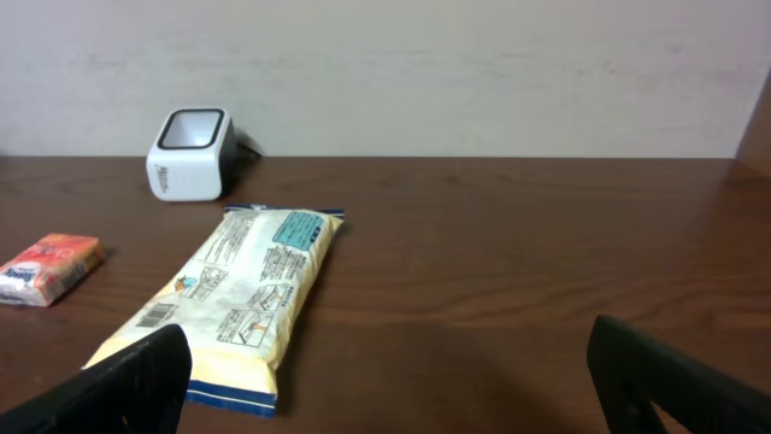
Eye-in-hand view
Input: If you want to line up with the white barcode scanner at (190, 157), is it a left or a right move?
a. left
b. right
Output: a
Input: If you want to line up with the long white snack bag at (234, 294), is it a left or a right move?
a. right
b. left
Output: b
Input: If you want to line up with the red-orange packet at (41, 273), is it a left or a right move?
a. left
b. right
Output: a
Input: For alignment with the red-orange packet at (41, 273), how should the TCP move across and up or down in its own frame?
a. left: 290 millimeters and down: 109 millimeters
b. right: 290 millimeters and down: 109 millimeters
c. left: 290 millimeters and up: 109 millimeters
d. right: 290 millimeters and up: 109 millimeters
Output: a
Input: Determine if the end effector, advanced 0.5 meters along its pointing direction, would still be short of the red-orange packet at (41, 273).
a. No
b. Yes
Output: a
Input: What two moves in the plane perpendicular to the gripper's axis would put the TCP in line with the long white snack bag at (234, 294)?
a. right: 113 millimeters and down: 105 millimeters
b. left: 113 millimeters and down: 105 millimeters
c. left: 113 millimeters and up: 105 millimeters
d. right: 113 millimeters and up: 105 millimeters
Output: b
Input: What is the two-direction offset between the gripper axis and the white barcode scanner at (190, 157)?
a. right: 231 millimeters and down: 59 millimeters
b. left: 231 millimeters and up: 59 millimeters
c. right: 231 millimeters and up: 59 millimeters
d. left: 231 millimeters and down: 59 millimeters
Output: d
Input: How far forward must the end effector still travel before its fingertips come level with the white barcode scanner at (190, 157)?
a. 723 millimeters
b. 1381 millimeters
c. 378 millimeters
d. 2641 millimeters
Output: c
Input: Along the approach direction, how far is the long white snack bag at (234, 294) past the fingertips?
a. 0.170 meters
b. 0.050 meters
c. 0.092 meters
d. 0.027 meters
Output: a
